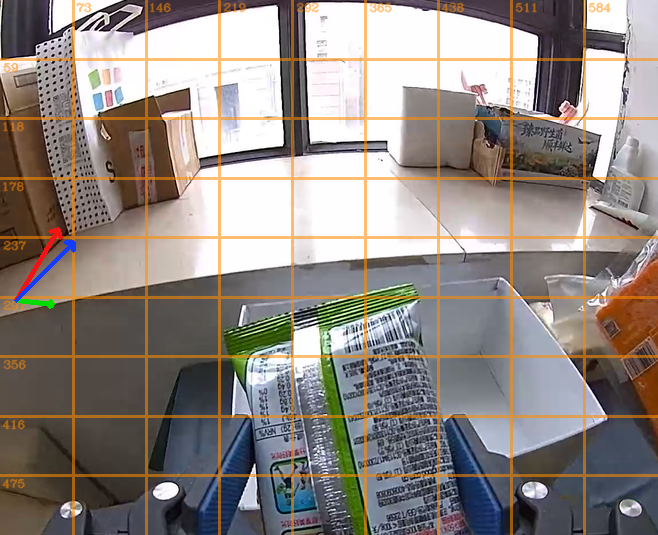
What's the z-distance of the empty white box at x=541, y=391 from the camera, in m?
0.287
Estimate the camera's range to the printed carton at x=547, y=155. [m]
0.645
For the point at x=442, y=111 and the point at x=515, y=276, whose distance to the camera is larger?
point at x=442, y=111
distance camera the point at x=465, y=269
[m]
0.411
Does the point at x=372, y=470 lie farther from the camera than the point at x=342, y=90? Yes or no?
no
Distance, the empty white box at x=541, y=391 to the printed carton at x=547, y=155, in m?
0.586
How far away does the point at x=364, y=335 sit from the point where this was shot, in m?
0.117
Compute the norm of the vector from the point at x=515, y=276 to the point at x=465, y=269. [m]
0.080
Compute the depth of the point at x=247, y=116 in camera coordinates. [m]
0.820
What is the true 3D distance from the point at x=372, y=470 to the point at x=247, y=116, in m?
0.886
